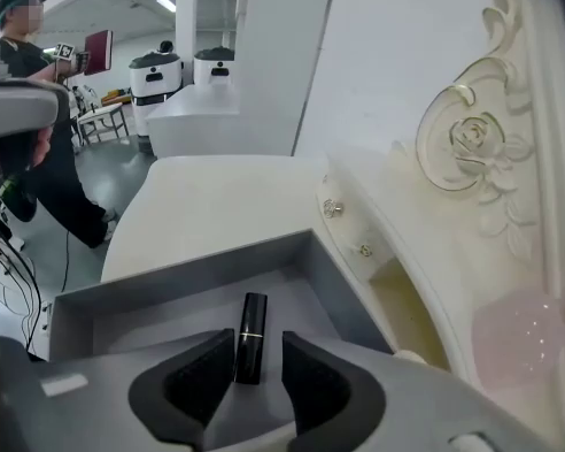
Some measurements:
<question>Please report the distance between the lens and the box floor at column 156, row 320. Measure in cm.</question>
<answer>12.2</answer>
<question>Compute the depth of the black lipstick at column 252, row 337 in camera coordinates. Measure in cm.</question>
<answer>12.4</answer>
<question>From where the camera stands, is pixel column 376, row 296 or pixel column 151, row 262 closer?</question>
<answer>pixel column 151, row 262</answer>
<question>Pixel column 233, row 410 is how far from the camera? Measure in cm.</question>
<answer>9.0</answer>
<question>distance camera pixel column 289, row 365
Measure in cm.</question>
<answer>8.1</answer>
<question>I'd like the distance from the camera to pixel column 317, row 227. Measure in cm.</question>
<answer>25.2</answer>
